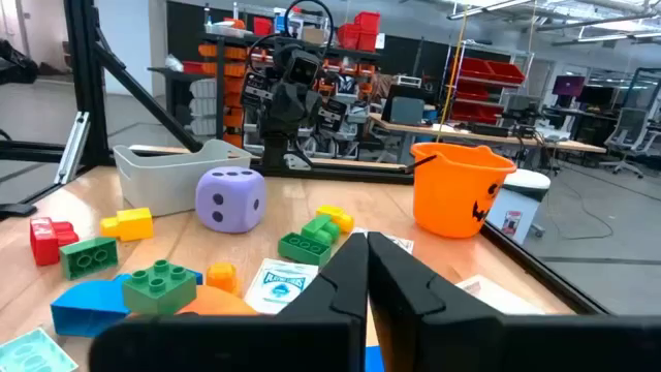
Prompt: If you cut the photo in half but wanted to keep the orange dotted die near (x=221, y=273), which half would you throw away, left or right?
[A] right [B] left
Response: A

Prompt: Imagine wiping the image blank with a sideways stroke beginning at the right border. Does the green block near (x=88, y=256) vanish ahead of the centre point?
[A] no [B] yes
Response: A

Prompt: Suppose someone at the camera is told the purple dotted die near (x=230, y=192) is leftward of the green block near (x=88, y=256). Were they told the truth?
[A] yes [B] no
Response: B

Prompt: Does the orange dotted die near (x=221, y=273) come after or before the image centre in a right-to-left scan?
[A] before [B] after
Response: B

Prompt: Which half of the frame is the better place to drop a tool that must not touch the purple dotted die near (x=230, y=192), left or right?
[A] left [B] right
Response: B

